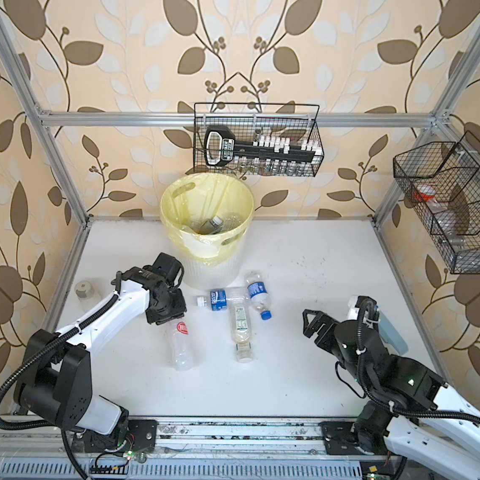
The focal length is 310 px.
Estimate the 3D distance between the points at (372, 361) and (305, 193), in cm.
76.1
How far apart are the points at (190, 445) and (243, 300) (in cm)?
40.2
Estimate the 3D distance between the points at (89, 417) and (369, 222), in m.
1.144
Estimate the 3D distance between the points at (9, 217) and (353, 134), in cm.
104.6
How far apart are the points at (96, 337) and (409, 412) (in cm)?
50.9
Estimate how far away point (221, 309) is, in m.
0.943
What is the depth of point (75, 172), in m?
1.101
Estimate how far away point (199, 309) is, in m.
0.950
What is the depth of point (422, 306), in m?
1.014
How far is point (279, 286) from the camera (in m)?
1.029
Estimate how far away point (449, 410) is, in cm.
47.9
